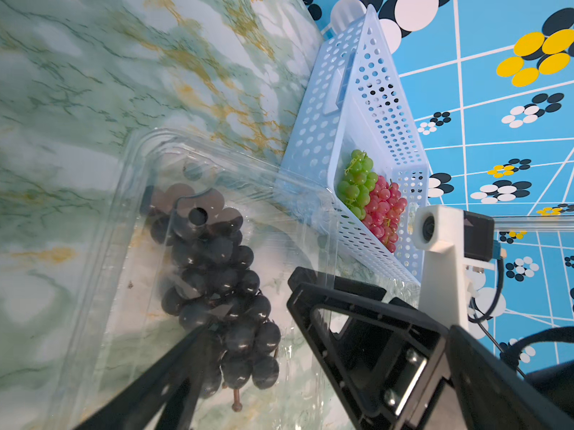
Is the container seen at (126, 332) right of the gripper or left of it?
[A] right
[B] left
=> B
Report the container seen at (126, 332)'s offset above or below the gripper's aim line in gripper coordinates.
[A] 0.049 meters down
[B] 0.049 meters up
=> A
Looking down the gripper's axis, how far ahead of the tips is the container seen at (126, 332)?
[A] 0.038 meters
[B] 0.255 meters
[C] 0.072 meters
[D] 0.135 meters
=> A
